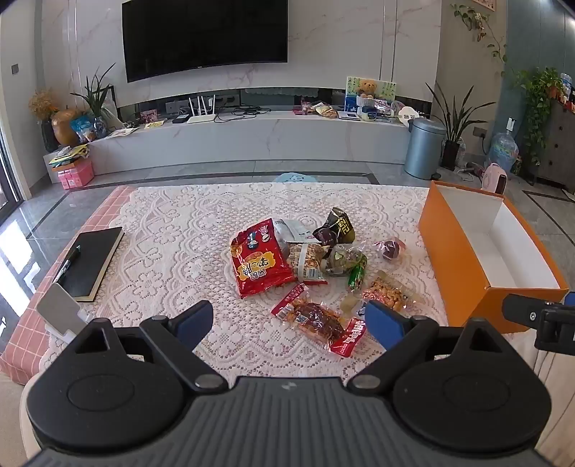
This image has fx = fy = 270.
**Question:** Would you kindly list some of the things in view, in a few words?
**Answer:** Wrapped packets, an open box, a black screen, potted plants, a lidded bin, a water bottle.

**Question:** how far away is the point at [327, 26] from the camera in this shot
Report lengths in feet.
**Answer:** 4.6

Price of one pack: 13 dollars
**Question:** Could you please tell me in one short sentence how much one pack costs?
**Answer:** One pack costs 13 dollars.

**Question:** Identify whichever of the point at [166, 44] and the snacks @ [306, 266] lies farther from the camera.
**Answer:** point at [166, 44]

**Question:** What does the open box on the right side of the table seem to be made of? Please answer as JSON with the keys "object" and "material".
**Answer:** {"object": "open box", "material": "cardboard"}

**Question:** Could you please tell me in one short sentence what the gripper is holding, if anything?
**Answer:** The gripper isn't holding anything.

